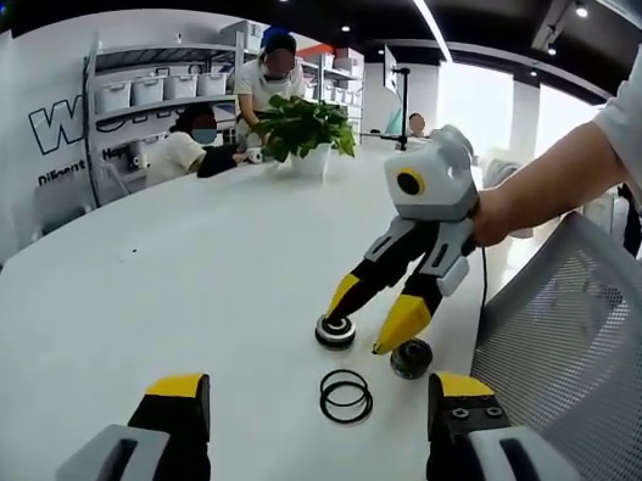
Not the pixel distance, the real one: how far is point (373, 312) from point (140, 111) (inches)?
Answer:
approx. 93.8 in
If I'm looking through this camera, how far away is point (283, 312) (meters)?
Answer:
approx. 0.305 m
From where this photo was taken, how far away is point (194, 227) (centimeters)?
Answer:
approx. 53.7 cm
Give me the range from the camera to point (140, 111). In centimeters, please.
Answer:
approx. 159.1 cm
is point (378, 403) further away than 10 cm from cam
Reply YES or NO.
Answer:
YES
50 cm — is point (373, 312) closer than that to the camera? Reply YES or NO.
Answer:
YES
